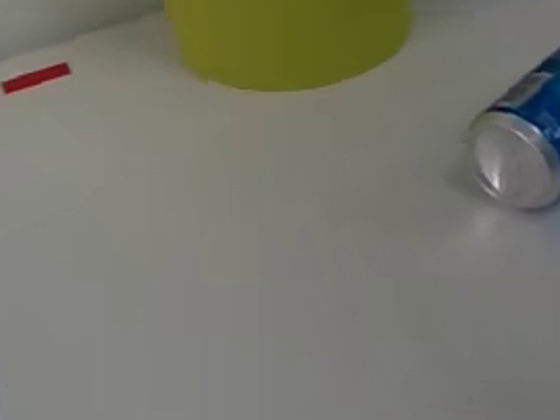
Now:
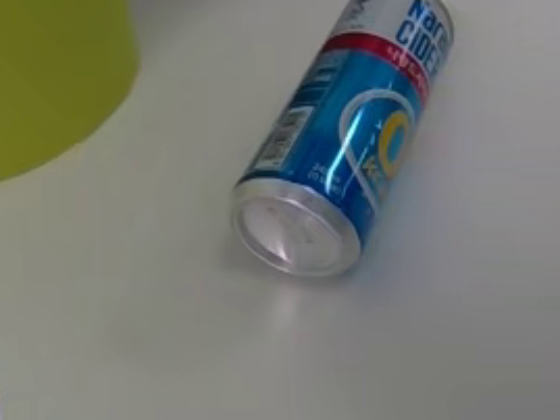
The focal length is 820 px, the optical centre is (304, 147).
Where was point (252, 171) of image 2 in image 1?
[494, 107]
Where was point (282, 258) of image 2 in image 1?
[493, 185]
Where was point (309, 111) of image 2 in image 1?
[548, 76]
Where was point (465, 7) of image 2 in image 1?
out of view
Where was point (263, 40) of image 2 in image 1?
[516, 36]
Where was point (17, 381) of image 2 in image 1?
[274, 219]
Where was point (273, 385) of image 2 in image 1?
[466, 269]
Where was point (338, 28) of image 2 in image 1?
out of view
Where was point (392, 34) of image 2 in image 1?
out of view
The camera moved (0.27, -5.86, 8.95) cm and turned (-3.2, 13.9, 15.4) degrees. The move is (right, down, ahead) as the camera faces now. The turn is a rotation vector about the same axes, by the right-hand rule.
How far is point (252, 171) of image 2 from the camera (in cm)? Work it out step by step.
In image 1: (494, 107)
Lens distortion: small
Corrected for the turn = (494, 107) rotated by (3.2, -13.9, -15.4) degrees = (271, 41)
Disparity in y = 41 − 171 = -130 px
Pixels from centre = 41 − 147 = -106 px
Depth = (focal length × move down − pixels from centre × move ahead) ÷ disparity = (820 × (-5.86) − (-106) × 8.95) ÷ (-130) = (-4805.2 − (-948.7)) ÷ (-130) = -3856.5 ÷ (-130) = 29.7 cm
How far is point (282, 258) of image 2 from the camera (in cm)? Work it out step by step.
In image 1: (493, 185)
Lens distortion: small
Corrected for the turn = (493, 185) rotated by (3.2, -13.9, -15.4) degrees = (290, 115)
Disparity in y = 115 − 258 = -143 px
Pixels from centre = 115 − 147 = -32 px
Depth = (focal length × move down − pixels from centre × move ahead) ÷ disparity = (820 × (-5.86) − (-32) × 8.95) ÷ (-143) = (-4805.2 − (-286.4)) ÷ (-143) = -4518.8 ÷ (-143) = 31.6 cm
